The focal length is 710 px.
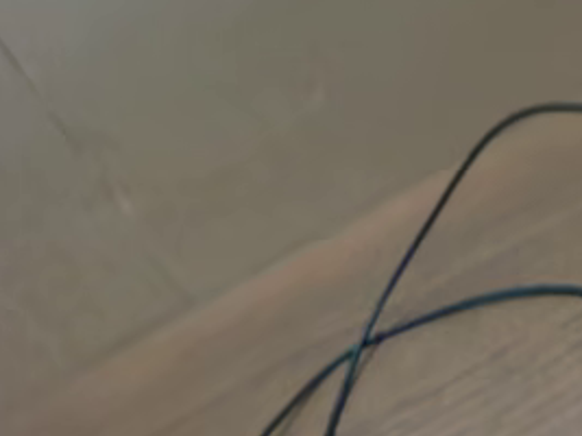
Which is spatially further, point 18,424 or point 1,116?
point 18,424

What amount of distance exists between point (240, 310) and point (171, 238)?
9.5 centimetres

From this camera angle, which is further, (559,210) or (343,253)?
(343,253)

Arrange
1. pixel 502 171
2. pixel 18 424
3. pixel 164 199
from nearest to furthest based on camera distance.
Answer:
pixel 502 171
pixel 164 199
pixel 18 424

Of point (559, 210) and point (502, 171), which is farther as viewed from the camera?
point (502, 171)

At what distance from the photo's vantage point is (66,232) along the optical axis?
0.635 m

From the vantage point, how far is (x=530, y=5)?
0.559m

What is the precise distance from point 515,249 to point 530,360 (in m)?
0.105

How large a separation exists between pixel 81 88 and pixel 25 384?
0.980 ft

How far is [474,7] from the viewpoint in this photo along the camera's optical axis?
56.0cm

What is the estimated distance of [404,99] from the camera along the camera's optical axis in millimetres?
590

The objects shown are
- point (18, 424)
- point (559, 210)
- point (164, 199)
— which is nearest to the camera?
point (559, 210)

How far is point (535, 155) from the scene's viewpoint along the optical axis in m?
0.536

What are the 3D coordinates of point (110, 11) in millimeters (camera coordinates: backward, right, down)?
(-564, -141, -162)

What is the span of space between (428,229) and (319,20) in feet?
0.619

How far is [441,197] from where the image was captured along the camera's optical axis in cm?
56.7

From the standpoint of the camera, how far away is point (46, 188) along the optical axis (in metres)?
0.620

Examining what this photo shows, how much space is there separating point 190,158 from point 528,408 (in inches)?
14.46

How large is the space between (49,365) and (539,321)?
19.00 inches

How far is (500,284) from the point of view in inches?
16.84

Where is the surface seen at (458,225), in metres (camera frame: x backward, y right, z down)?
(-0.516, 0.125, 0.006)

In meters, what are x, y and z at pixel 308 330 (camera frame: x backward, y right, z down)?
(-0.511, 0.014, 0.081)

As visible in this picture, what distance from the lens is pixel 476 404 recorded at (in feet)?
1.178
